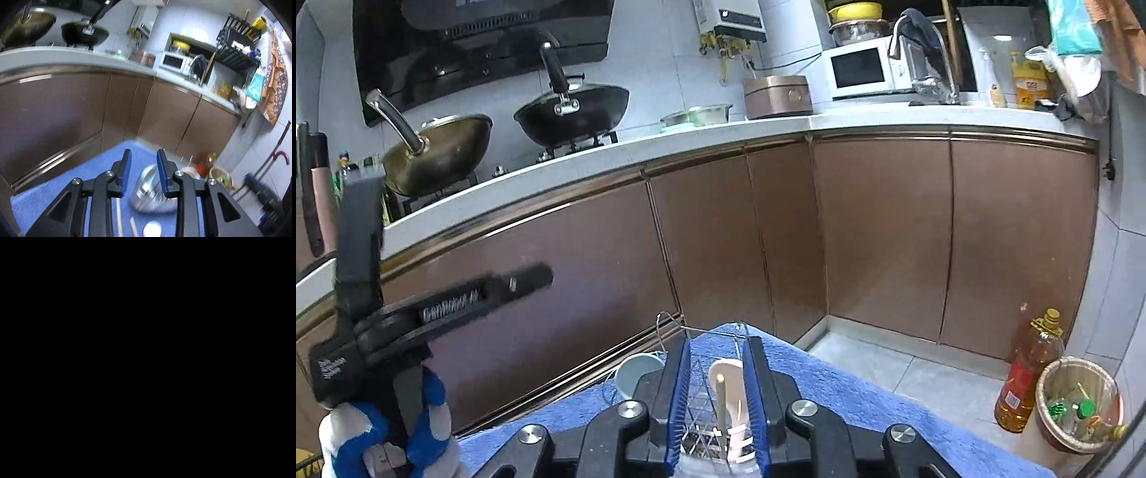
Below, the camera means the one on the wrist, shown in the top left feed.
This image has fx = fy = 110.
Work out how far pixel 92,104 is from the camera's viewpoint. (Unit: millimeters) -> Approx. 435 millimeters
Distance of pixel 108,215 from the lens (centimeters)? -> Approx. 4.3 centimeters
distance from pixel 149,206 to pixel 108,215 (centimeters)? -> Approx. 22.6 centimeters
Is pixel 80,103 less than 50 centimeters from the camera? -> Yes
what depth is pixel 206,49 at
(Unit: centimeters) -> Approx. 120.7 centimeters
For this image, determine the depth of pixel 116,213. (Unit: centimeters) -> Approx. 21.2 centimeters
